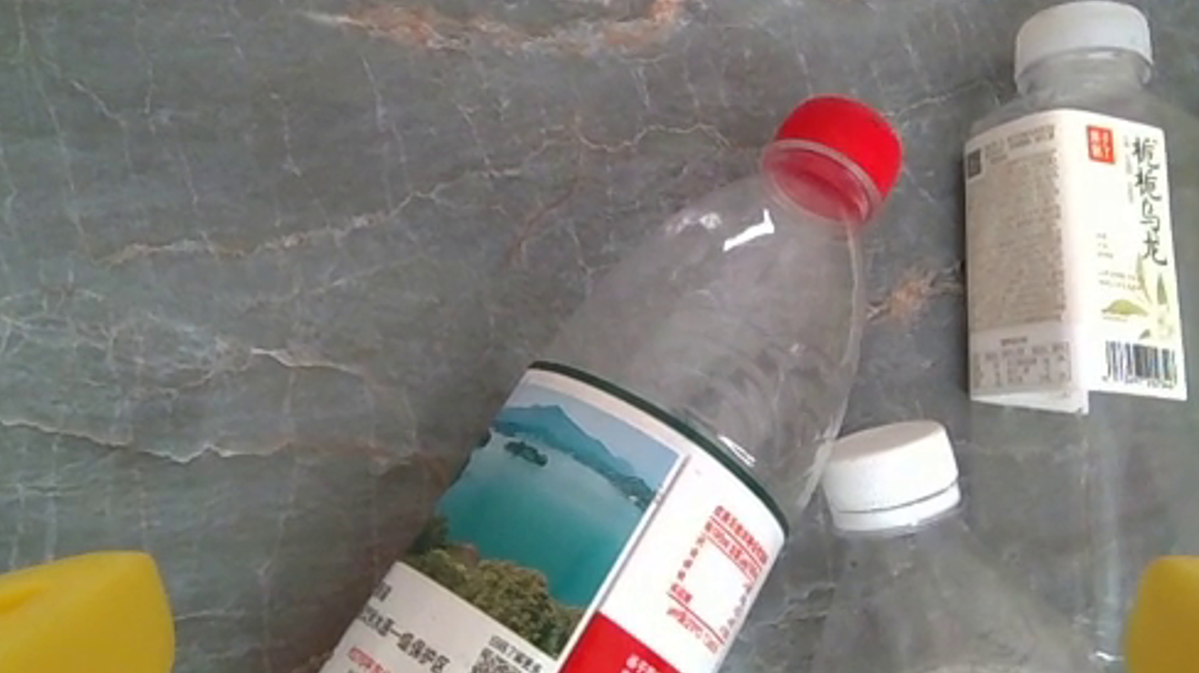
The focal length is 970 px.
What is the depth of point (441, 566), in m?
0.174
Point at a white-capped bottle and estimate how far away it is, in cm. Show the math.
Location: (1101, 443)
Edges: (1062, 6), (1120, 630)
Size in the image = √((1120 - 1062)² + (630 - 6)²) = 627 px
Physical size ≈ 18.3 cm
Distance from the camera = focal length × physical size / size in the image = 970 × 18.3 / 627 = 28.3 cm
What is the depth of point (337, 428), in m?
0.210
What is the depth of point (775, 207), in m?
0.224
